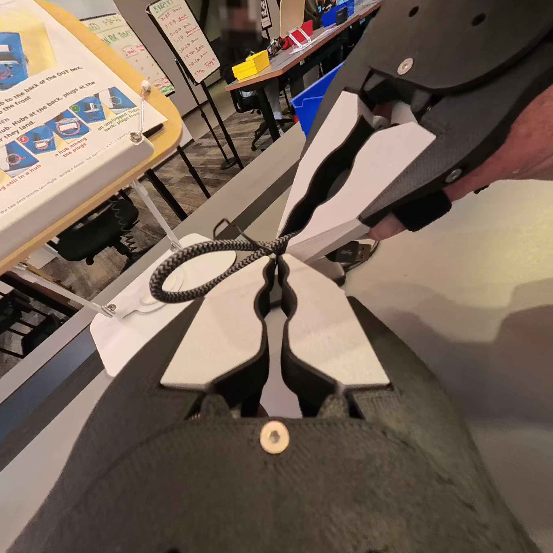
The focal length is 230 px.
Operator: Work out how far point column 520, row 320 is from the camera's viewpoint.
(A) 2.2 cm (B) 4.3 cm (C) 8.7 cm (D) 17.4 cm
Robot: (D) 17.4 cm
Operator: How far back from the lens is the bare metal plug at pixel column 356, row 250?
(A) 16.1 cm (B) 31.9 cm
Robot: (A) 16.1 cm
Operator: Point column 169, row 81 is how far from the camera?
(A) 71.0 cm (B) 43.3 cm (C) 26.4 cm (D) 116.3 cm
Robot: (D) 116.3 cm
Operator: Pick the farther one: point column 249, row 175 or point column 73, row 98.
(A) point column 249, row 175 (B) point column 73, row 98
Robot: (A) point column 249, row 175
